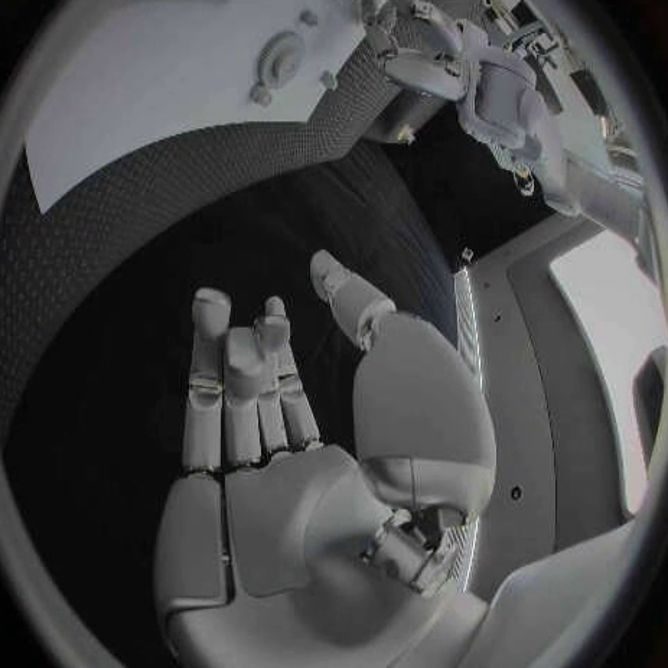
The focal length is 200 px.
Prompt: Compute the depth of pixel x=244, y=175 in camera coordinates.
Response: 278 mm

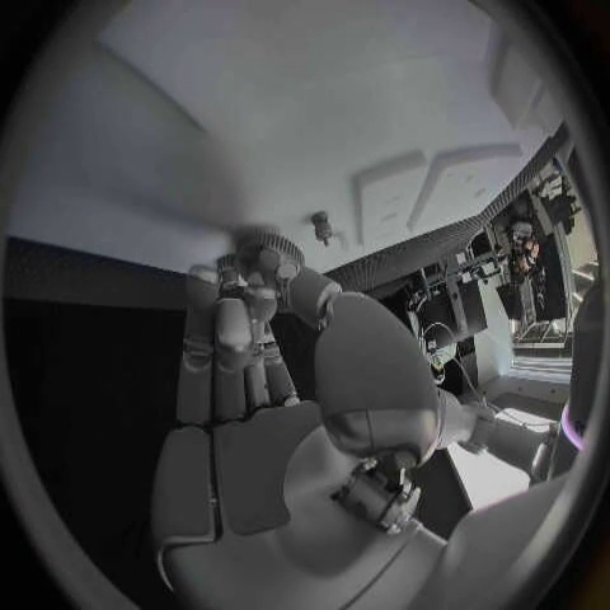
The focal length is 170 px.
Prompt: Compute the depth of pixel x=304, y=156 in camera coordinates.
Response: 76 mm

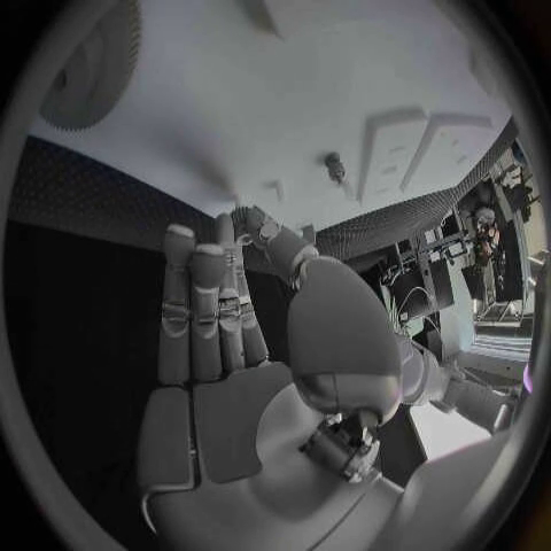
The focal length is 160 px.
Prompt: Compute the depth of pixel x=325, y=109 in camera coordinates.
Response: 72 mm

